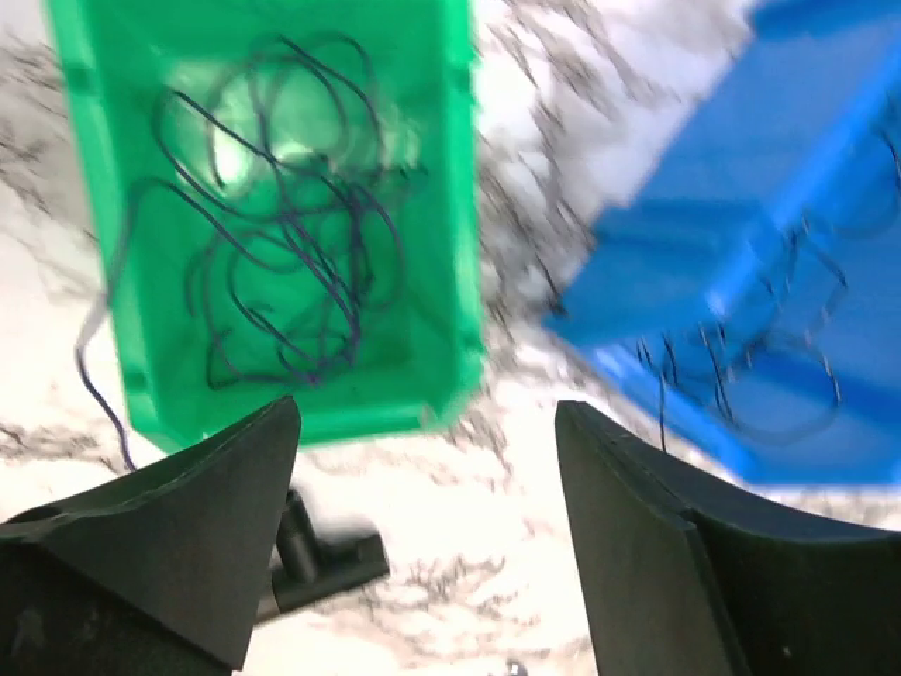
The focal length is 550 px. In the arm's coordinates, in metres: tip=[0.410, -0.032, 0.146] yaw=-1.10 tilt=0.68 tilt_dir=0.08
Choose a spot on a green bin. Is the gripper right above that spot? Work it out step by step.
Green bin: pixel (127, 49)
Going straight down, the gripper lands at: (364, 319)
Offset right in the picture ≈ -0.078 m
Offset up in the picture ≈ 0.104 m
Picture right, in the arm's axes = (cos(yaw), sin(yaw)) = (cos(-1.10), sin(-1.10)) = (0.454, -0.891)
Picture up, in the arm's axes = (-sin(yaw), cos(yaw)) = (0.891, 0.454)
Move = offset right · picture right + offset up · picture up = -0.078 · (0.454, -0.891) + 0.104 · (0.891, 0.454) = (0.057, 0.117) m
New position = tip + move = (0.410, -0.032) + (0.057, 0.117) = (0.467, 0.085) m
Distance to move = √(0.057² + 0.117²) = 0.130 m
Lined up (within 0.02 m)? 0.130 ≥ 0.02, so no
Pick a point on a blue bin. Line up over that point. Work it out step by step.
Blue bin: pixel (746, 324)
Going straight down, the gripper lands at: (364, 319)
Offset right in the picture ≈ 0.226 m
Offset up in the picture ≈ -0.016 m
Picture right, in the arm's axes = (cos(yaw), sin(yaw)) = (cos(-1.10), sin(-1.10)) = (0.454, -0.891)
Picture up, in the arm's axes = (-sin(yaw), cos(yaw)) = (0.891, 0.454)
Move = offset right · picture right + offset up · picture up = 0.226 · (0.454, -0.891) + (-0.016) · (0.891, 0.454) = (0.088, -0.209) m
New position = tip + move = (0.410, -0.032) + (0.088, -0.209) = (0.498, -0.241) m
Distance to move = √(0.088² + (-0.209)²) = 0.227 m
Lined up before moving (within 0.02 m)? 0.227 ≥ 0.02, so no
